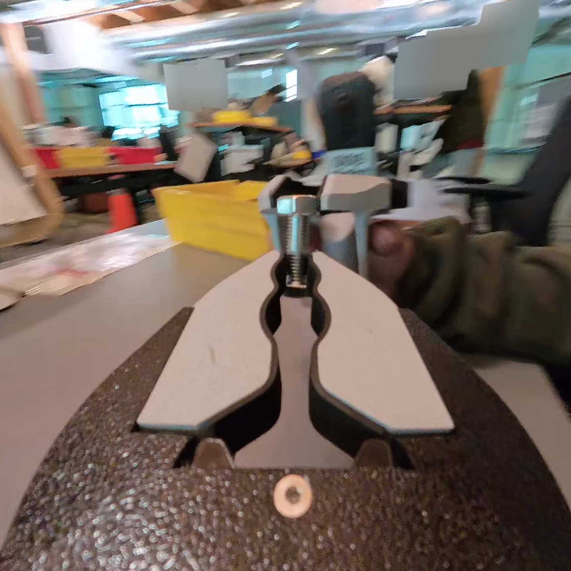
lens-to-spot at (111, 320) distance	35.7 centimetres
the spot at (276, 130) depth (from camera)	374.9 centimetres
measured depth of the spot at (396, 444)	6.1 centimetres
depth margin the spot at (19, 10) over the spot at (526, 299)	411.6 centimetres
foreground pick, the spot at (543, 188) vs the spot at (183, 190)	the spot at (183, 190)
